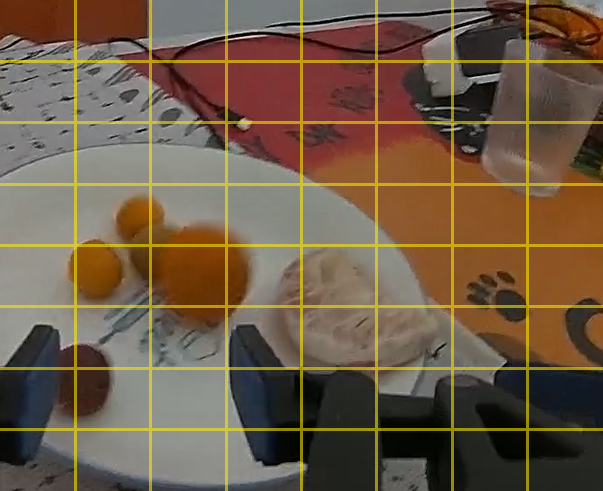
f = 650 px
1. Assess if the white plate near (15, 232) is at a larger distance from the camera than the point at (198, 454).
Yes
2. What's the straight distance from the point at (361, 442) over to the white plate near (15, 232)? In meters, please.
0.236 meters
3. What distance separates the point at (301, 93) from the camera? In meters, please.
0.554 meters
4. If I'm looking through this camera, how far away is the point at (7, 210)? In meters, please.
0.274 meters
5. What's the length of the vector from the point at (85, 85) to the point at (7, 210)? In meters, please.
0.207 meters
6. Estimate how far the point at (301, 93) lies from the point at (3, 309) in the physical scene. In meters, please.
0.369 meters
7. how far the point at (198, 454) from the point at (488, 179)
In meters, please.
0.348 meters
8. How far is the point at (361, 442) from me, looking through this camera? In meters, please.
0.084 meters
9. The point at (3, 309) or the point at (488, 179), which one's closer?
The point at (3, 309)
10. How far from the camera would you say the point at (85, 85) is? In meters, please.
0.451 meters
